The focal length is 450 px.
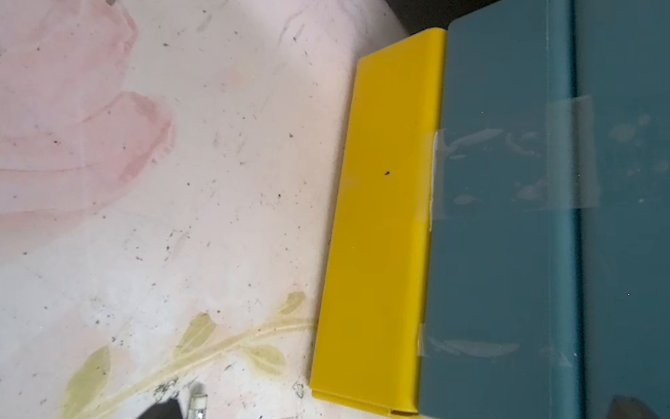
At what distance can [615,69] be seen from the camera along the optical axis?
0.585 ft

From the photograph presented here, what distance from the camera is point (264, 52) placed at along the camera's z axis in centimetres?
26.6

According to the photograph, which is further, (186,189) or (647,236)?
(186,189)

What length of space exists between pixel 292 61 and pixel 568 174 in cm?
17.7

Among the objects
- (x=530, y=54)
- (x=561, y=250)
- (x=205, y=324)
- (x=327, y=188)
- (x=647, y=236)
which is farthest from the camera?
(x=327, y=188)

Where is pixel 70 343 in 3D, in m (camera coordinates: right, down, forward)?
(-0.100, 0.048, 0.193)

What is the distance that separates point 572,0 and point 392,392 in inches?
7.96

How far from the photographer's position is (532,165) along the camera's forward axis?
0.639 feet

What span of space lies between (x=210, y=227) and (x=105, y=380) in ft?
0.240

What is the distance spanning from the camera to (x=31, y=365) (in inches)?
7.25

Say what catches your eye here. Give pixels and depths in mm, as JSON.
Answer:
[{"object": "yellow bottom drawer", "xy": [379, 213], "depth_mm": 257}]

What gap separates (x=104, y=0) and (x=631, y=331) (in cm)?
25.2

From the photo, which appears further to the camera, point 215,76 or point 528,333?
point 215,76

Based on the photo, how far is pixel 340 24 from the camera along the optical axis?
314mm

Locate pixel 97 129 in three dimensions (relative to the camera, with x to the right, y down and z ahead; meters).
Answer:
(-0.099, -0.033, 0.204)

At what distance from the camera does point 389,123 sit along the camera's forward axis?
0.270m

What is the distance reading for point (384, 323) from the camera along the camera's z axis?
9.17 inches

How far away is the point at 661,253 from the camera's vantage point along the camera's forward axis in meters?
0.151
